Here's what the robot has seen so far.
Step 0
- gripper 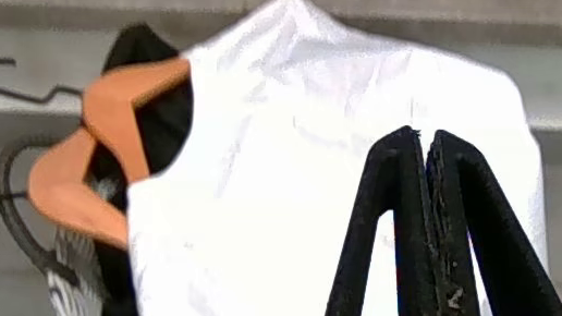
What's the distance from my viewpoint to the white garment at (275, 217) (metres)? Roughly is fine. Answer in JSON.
{"estimate_m": 0.57}
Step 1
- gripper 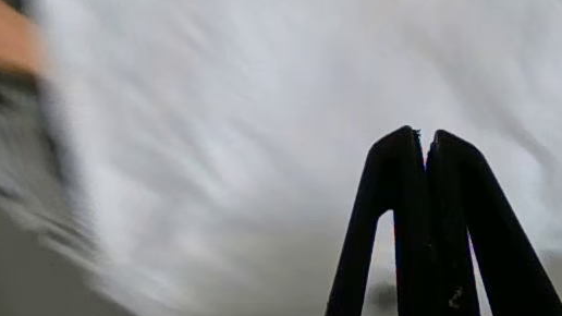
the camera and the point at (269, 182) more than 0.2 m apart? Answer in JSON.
{"estimate": true}
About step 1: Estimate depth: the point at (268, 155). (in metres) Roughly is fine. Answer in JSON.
{"estimate_m": 0.37}
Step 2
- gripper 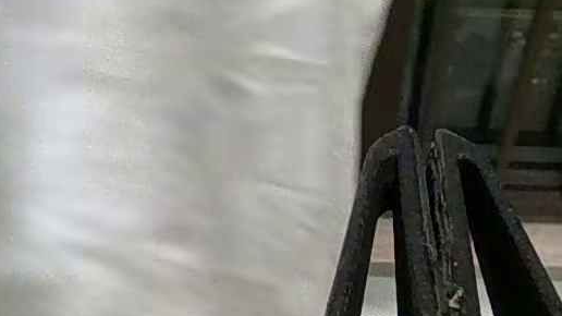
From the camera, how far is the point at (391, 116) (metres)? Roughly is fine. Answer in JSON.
{"estimate_m": 1.06}
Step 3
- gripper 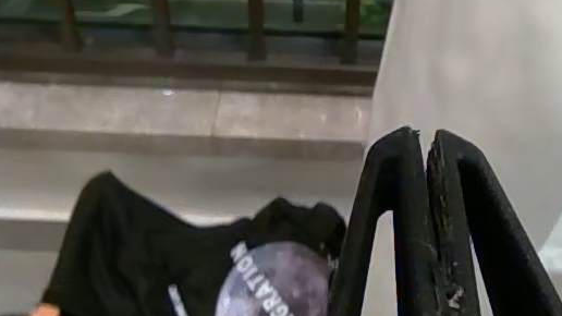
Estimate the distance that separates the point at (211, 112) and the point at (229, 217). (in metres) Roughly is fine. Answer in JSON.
{"estimate_m": 0.19}
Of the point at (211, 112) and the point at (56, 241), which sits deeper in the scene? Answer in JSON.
{"estimate": "point at (56, 241)"}
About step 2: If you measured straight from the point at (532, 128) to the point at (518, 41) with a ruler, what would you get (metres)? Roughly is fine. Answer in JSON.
{"estimate_m": 0.17}
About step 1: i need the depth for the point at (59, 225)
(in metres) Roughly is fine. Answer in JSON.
{"estimate_m": 0.40}
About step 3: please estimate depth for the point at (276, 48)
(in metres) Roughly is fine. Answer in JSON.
{"estimate_m": 0.98}
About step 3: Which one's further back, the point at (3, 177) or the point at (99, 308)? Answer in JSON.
{"estimate": "point at (3, 177)"}
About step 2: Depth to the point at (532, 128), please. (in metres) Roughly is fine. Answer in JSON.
{"estimate_m": 1.04}
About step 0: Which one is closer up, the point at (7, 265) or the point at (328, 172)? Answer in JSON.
{"estimate": "point at (328, 172)"}
